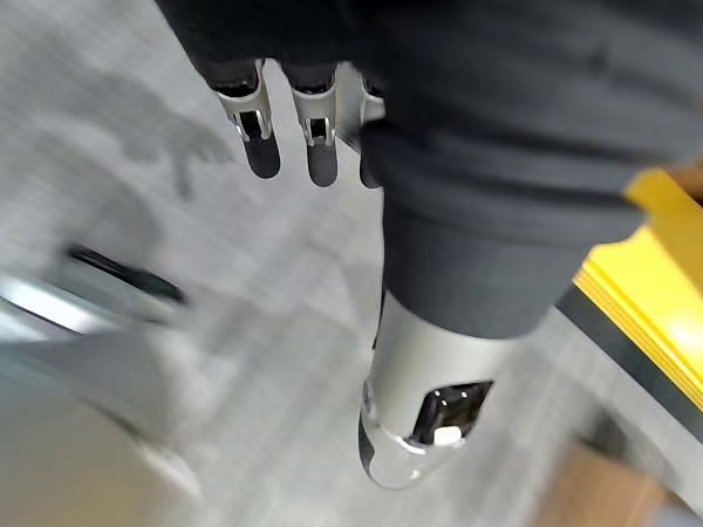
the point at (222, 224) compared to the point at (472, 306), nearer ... point at (472, 306)
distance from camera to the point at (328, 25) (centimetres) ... 6
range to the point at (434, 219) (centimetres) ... 7
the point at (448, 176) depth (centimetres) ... 6
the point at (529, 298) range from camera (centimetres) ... 7
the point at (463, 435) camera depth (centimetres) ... 10
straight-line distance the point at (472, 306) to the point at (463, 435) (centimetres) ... 5
